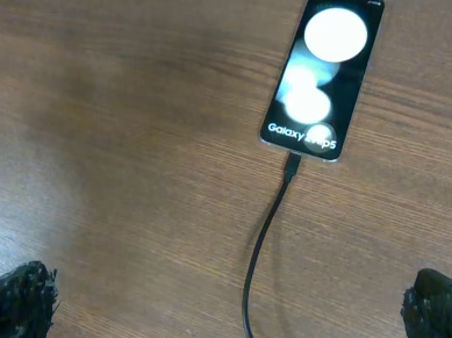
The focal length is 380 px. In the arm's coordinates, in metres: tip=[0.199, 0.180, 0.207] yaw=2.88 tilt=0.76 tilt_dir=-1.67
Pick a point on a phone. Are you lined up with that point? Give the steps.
Phone: at (318, 88)
Where the gripper would land if it went straight down: (276, 276)
Error right in the picture ≈ 0.043 m
Error up in the picture ≈ 0.160 m
Picture right, in the arm's axes = (cos(yaw), sin(yaw)) = (cos(2.88), sin(2.88)) = (-0.966, 0.259)
Picture up, in the arm's axes = (-sin(yaw), cos(yaw)) = (-0.259, -0.966)
Move = error right * picture right + error up * picture up = 0.043 * (-0.966, 0.259) + 0.160 * (-0.259, -0.966) = (-0.083, -0.143) m
New position = tip + move = (0.199, 0.180) + (-0.083, -0.143) = (0.116, 0.037) m
Length of the move = sqrt((-0.083)^2 + (-0.143)^2) = 0.165 m
Lined up (within 0.02 m)? 0.165 >= 0.02, so no
